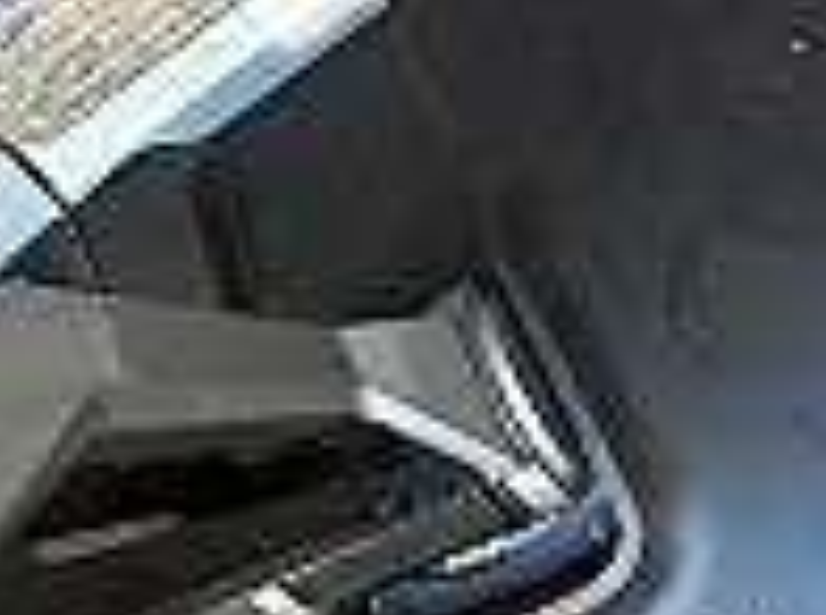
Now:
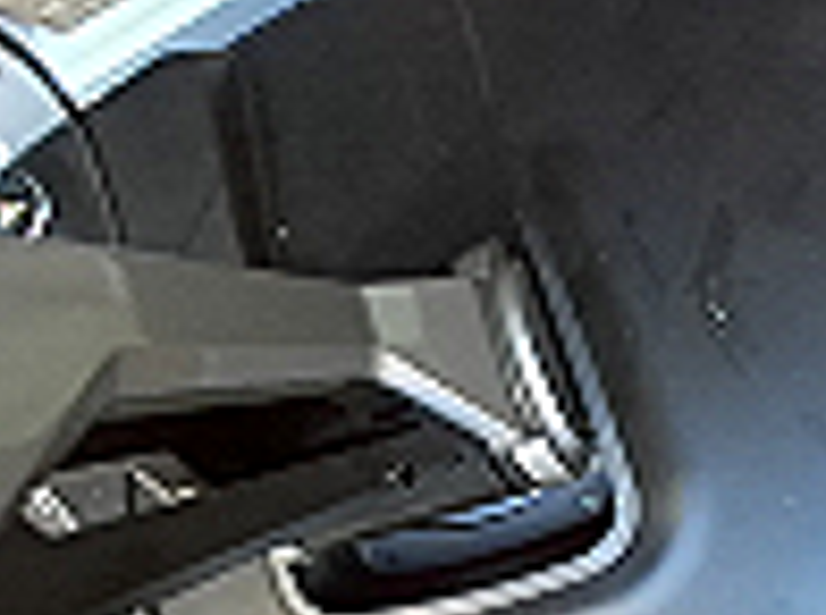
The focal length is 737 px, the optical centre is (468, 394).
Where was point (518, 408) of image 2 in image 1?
[510, 440]
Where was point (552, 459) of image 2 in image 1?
[549, 485]
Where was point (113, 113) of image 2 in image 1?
[102, 206]
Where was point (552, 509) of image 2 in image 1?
[558, 543]
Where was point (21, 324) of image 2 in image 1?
[8, 361]
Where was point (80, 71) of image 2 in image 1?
[70, 171]
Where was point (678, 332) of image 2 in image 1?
[657, 351]
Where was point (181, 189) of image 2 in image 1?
[167, 274]
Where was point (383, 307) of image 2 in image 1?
[363, 347]
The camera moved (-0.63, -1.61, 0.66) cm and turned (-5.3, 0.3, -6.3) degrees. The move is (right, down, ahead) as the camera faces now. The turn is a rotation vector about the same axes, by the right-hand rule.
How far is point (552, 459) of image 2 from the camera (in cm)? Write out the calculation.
In image 1: (549, 485)
Lens distortion: small
Corrected for the turn = (549, 485) rotated by (5.3, -0.3, 6.3) degrees = (538, 425)
Disparity in y = 425 - 459 = -34 px
Pixels from centre = 425 - 394 = 31 px
Depth = (focal length × move down - pixels from centre × move ahead) / disparity = (737 × (-1.61) - 31 × 0.66) / (-34) = (-1186.57 - 20.46) / (-34) = -1207.03 / (-34) = 35.5 cm
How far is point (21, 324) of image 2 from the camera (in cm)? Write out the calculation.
In image 1: (8, 361)
Lens distortion: small
Corrected for the turn = (8, 361) rotated by (5.3, -0.3, 6.3) degrees = (7, 241)
Disparity in y = 241 - 324 = -83 px
Pixels from centre = 241 - 394 = -153 px
Depth = (focal length × move down - pixels from centre × move ahead) / disparity = (737 × (-1.61) - (-153) × 0.66) / (-83) = (-1186.57 - (-100.98)) / (-83) = -1085.59 / (-83) = 13.1 cm
